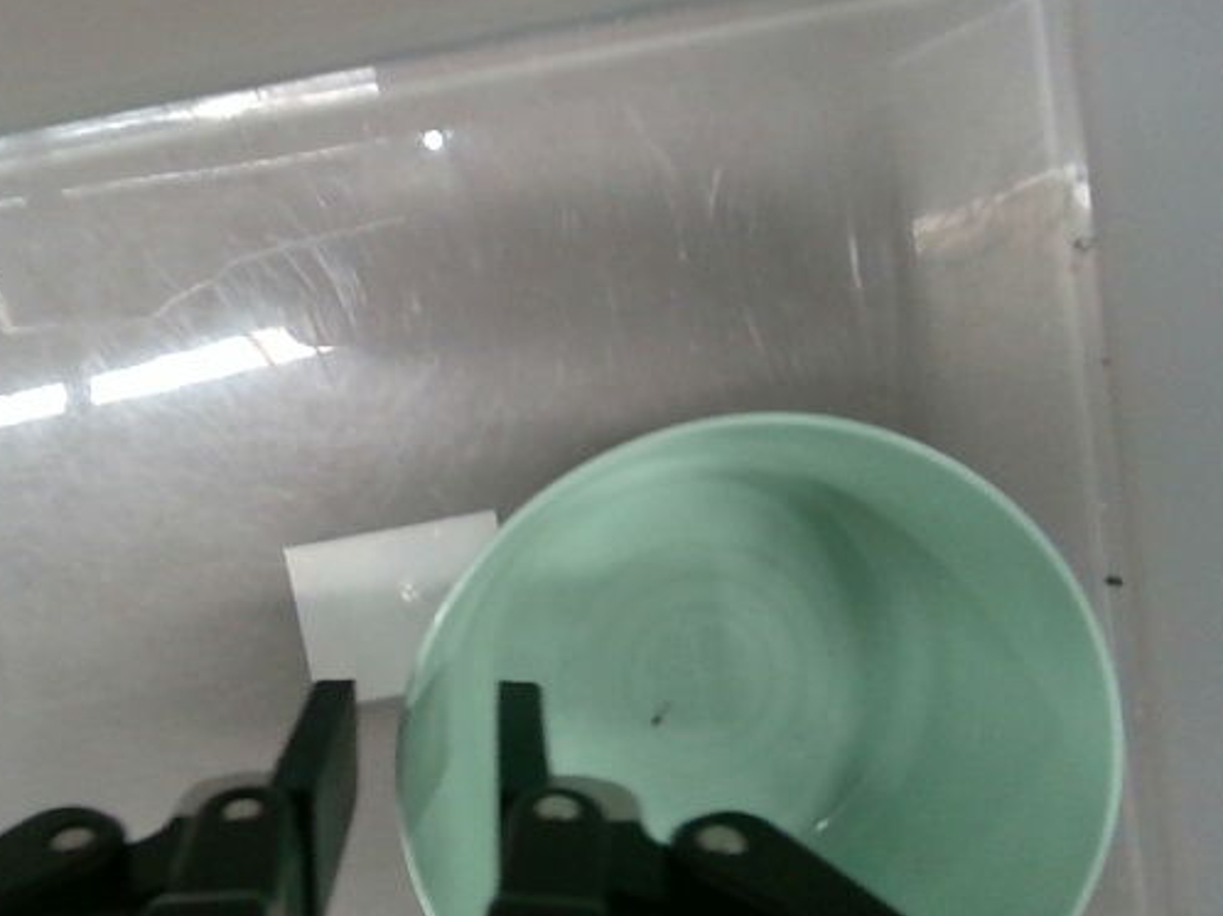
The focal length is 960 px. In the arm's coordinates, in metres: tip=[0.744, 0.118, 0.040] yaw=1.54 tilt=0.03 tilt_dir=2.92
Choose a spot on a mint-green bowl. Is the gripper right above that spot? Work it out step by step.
Mint-green bowl: pixel (787, 620)
Where the gripper would land: (422, 775)
Gap right in the picture: about 0.076 m
Gap up in the picture: about 0.015 m
Picture right, in the arm's axes = (cos(yaw), sin(yaw)) = (cos(1.54), sin(1.54)) = (0.031, 1.000)
Picture up, in the arm's axes = (-sin(yaw), cos(yaw)) = (-1.000, 0.031)
Move = gap right * picture right + gap up * picture up = 0.076 * (0.031, 1.000) + 0.015 * (-1.000, 0.031) = (-0.013, 0.076) m
Goal = tip + move = (0.744, 0.118) + (-0.013, 0.076) = (0.731, 0.194) m
Distance to move = sqrt((-0.013)^2 + 0.076^2) = 0.077 m
Lined up (within 0.02 m)? 0.077 >= 0.02, so no
